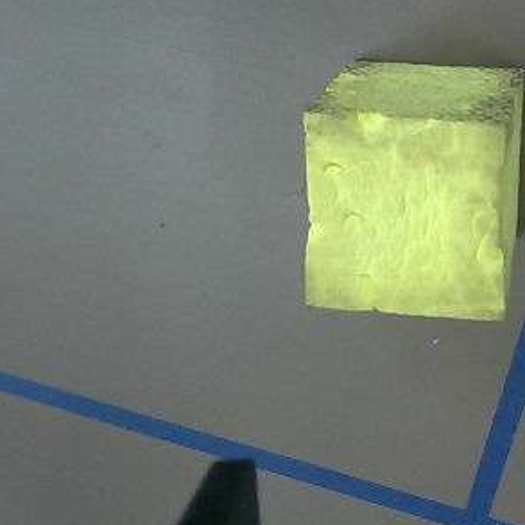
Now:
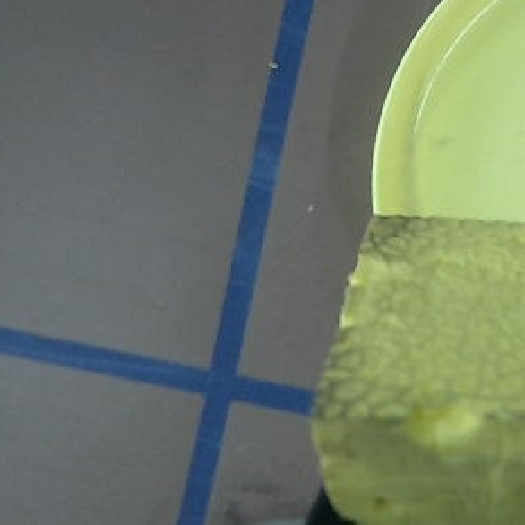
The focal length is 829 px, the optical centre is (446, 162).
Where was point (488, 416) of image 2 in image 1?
moved
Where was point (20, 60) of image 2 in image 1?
out of view
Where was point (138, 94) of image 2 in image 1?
out of view
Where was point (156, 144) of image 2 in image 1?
out of view
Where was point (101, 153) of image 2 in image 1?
out of view
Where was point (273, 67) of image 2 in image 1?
out of view
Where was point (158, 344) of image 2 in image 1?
out of view
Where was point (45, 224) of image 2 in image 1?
out of view
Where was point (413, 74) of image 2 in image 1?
out of view
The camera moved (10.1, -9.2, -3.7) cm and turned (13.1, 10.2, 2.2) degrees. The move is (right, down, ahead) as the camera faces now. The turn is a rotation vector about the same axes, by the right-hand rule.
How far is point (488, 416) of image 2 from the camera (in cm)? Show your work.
Same point in image 1: it moved, so can't triangulate
Estimated depth ~ 10.9 cm
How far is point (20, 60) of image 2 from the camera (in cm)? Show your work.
Same point in image 1: out of view, so can't triangulate
Estimated depth ~ 29.2 cm
